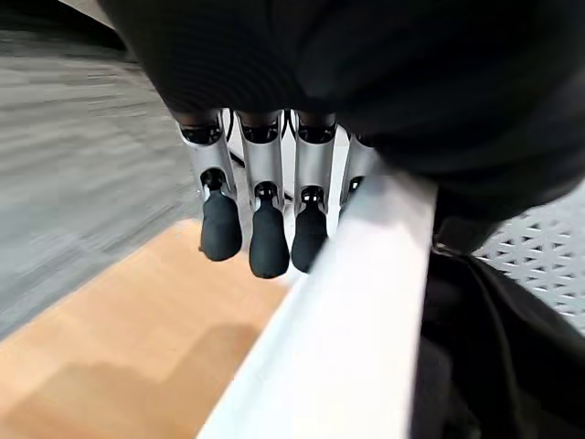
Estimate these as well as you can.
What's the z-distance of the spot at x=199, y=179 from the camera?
11.9 cm
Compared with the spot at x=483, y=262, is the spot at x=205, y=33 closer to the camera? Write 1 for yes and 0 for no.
1
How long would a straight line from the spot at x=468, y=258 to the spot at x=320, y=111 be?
9.1 cm
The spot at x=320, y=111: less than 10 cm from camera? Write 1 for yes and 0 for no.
1
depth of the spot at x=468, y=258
11.6 cm
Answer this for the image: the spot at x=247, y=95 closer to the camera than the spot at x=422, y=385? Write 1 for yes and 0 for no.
1
